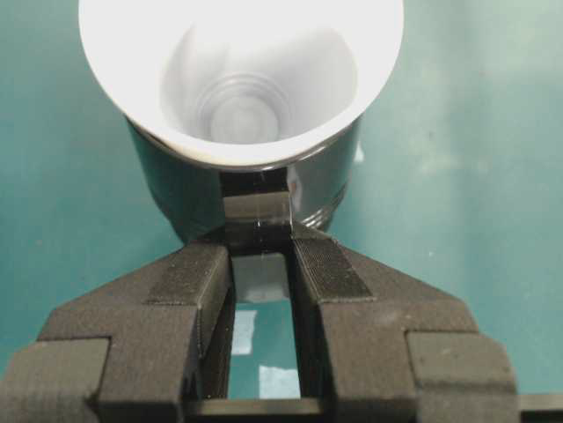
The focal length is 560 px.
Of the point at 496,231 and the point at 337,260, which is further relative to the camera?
the point at 496,231

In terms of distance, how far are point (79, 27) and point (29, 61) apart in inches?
1.26

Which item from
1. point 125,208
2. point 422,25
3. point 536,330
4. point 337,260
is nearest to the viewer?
point 337,260

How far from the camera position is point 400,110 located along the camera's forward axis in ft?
0.91

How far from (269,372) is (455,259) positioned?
94 mm

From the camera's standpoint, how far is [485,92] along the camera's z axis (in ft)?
0.92

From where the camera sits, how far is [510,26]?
294mm

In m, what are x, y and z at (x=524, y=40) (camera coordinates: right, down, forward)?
(0.132, -0.088, 0.291)

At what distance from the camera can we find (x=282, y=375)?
22.8 cm

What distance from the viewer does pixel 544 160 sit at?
0.864 feet

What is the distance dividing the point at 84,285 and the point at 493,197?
7.42 inches

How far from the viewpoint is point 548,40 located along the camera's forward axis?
0.29 meters

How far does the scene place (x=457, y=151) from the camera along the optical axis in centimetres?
26.7

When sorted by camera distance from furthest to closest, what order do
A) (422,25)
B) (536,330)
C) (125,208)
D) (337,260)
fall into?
(422,25) → (125,208) → (536,330) → (337,260)

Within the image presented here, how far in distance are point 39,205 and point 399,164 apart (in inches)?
6.71

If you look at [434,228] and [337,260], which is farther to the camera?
[434,228]

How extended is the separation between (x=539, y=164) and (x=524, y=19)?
0.283 feet

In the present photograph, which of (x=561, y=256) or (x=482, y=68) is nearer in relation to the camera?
(x=561, y=256)

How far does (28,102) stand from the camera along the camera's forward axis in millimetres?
283

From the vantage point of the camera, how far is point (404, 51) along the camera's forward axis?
28.9 centimetres

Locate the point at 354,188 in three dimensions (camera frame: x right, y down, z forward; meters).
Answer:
(0.039, -0.009, 0.260)

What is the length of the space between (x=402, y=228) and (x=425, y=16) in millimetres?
123

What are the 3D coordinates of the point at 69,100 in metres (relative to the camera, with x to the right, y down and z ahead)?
(-0.102, -0.054, 0.283)
